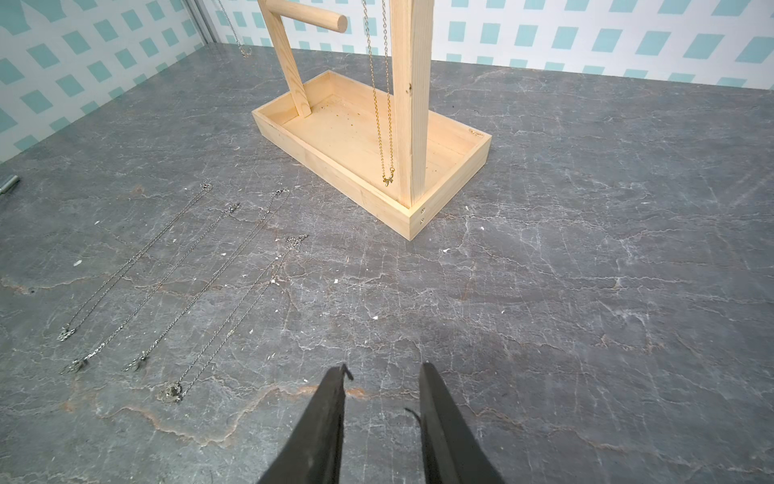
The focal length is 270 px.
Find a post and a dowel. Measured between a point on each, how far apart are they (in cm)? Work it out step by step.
Post: pixel (415, 147), depth ≈ 23.0 cm
Dowel: pixel (318, 19), depth ≈ 29.3 cm
Difference in the image plane ≈ 17.7 cm
Depth difference = 29.3 - 23.0 = 6.3 cm
Straight-line distance = √(difference in the image plane² + depth difference²) = √(17.7² + 6.3²) = 18.8 cm
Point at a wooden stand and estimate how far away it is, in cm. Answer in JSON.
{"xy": [318, 122], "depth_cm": 43.5}
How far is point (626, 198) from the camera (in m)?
0.30
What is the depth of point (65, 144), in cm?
46.6
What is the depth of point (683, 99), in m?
0.40
